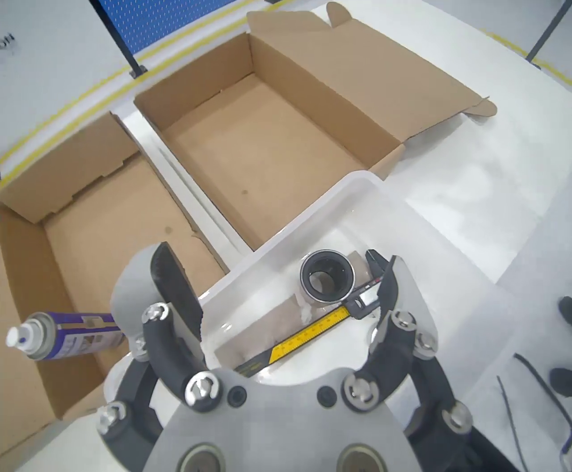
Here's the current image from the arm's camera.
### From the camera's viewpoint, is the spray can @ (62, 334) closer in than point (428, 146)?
Yes

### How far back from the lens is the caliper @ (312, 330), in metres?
0.243 m

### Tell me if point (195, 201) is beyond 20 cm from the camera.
Yes

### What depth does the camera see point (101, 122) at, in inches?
11.2 in

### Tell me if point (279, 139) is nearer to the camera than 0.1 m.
No

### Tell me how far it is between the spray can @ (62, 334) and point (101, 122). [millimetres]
281 mm

